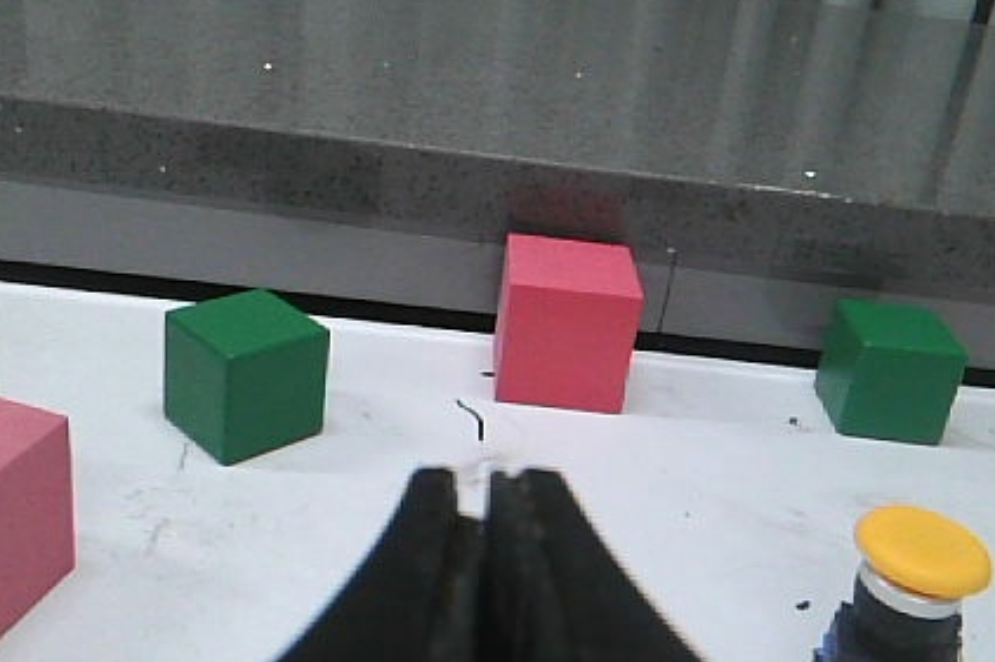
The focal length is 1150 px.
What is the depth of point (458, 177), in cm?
55.8
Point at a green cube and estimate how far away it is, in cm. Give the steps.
Location: (244, 354)
Opposite edges: (247, 293), (247, 458)
Size in pixels = 458 - 293 = 165 px
Real size ≈ 6.8 cm
Distance from the camera = focal length × real size / size in pixels = 1150 × 6.8 / 165 = 47.4 cm
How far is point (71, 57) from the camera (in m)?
0.61
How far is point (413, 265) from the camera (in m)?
0.58
